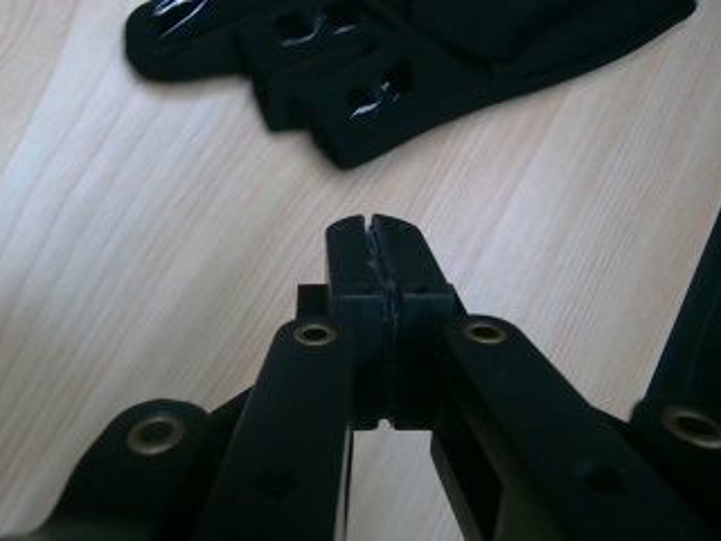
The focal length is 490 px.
Determine whether the surface at (568, 307) is located at a distance greater than 32 centimetres from the camera. (Y/N)
=> N
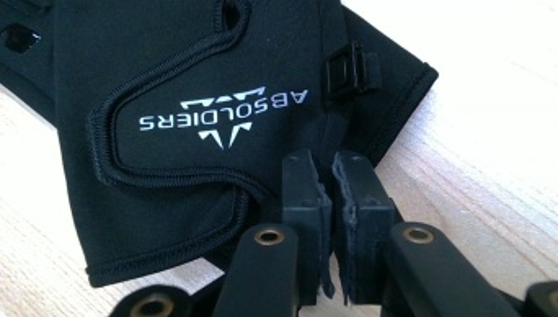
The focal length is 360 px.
Determine whether the surface at (256, 183) is located at a distance greater than 4.1 centimetres from the camera. (Y/N)
=> Y
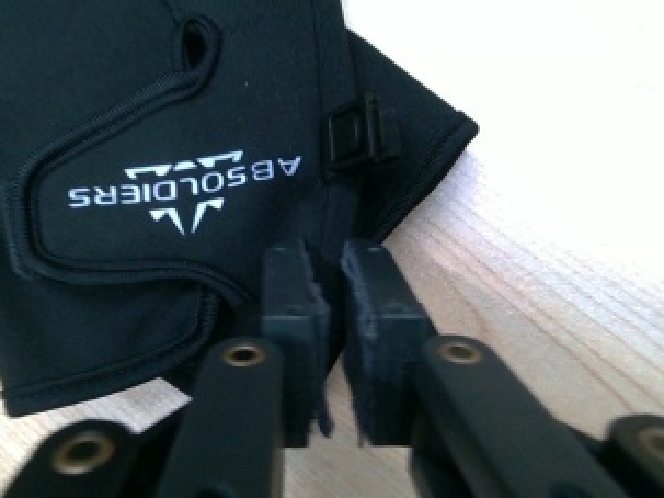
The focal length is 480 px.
Determine whether the surface at (540, 121) is located at a distance greater than 25 centimetres from the camera. (Y/N)
=> N
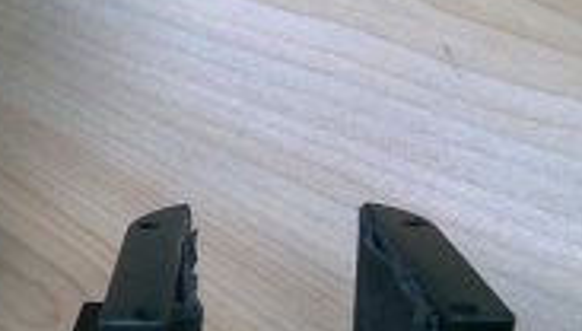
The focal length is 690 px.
Determine whether the surface at (526, 230) is located at a distance greater than 9 centimetres from the camera. (Y/N)
=> Y
